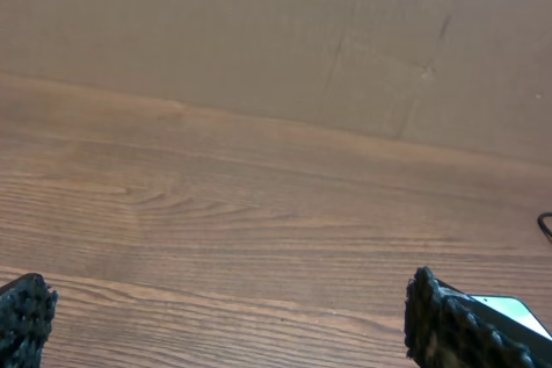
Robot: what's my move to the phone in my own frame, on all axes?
Right by 25.4 cm / down by 19.2 cm / forward by 17.5 cm
